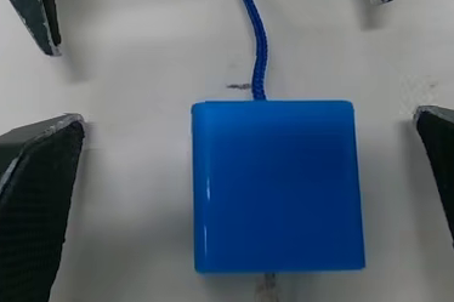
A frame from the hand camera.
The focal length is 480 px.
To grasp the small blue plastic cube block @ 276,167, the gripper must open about 2.9 cm.
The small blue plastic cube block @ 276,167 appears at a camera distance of 8.3 cm.
